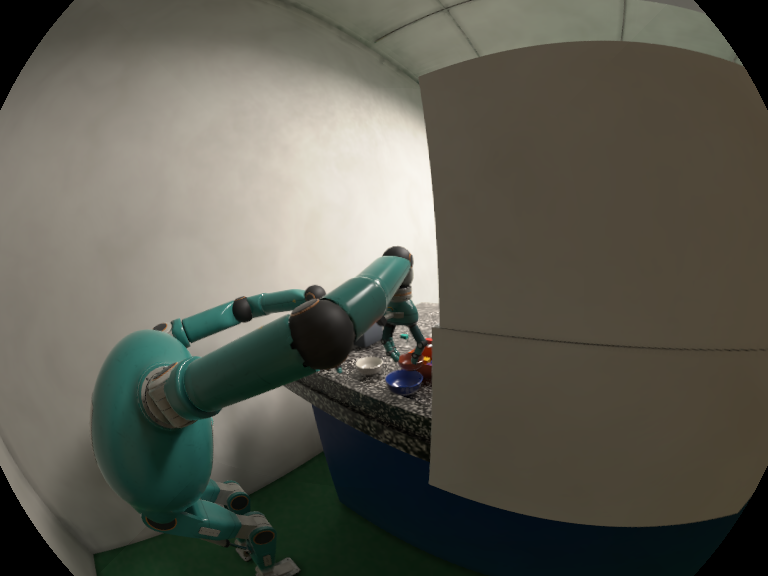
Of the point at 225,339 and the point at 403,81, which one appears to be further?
the point at 403,81

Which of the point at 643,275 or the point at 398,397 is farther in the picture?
the point at 398,397

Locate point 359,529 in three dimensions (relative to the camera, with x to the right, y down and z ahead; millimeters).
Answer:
(-120, 1184, 848)

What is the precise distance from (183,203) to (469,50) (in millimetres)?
2623

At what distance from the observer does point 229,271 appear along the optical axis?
1.01 m

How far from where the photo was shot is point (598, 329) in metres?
0.17

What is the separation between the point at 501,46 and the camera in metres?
1.42

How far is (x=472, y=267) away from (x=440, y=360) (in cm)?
11.3

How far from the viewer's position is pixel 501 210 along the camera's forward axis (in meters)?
0.21

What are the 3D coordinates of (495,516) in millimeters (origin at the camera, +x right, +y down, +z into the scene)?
(320, 656, 471)

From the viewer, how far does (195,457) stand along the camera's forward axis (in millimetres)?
378

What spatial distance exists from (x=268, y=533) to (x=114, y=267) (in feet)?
3.66

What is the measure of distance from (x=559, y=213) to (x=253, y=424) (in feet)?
4.80

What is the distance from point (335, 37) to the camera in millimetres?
1286

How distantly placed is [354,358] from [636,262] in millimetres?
860

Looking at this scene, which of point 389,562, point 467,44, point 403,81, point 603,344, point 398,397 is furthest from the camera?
point 403,81

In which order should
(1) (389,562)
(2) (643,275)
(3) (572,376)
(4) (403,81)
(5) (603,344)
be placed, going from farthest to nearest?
1. (4) (403,81)
2. (1) (389,562)
3. (3) (572,376)
4. (5) (603,344)
5. (2) (643,275)

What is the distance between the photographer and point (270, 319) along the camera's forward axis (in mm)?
1192

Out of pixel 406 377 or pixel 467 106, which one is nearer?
pixel 467 106

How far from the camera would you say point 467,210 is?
23.2 cm

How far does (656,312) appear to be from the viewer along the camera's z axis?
12.9 centimetres

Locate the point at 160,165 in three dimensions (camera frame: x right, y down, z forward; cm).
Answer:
(-93.7, -51.3, 68.6)

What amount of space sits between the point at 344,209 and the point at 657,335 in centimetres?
160.1
